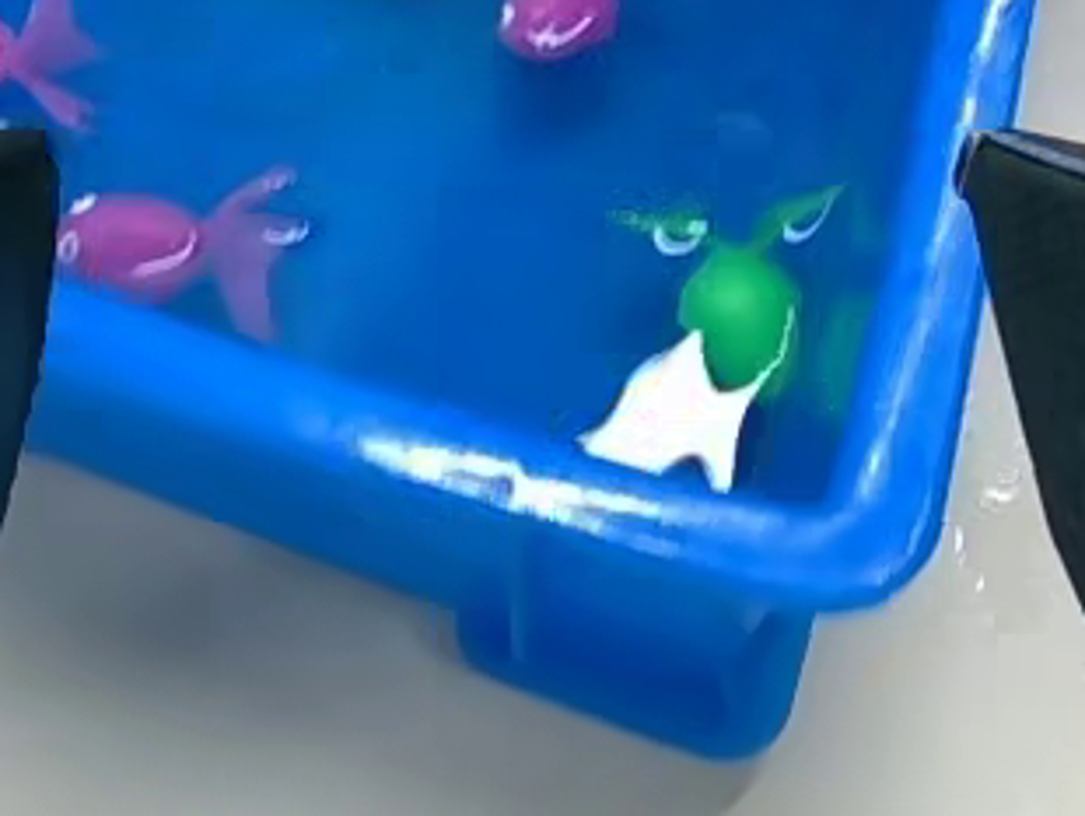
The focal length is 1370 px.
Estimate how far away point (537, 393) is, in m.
0.209
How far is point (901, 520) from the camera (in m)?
0.135
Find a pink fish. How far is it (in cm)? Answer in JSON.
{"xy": [131, 243], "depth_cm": 21.4}
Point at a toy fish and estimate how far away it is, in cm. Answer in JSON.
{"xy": [558, 15], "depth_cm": 23.2}
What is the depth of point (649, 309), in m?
0.213
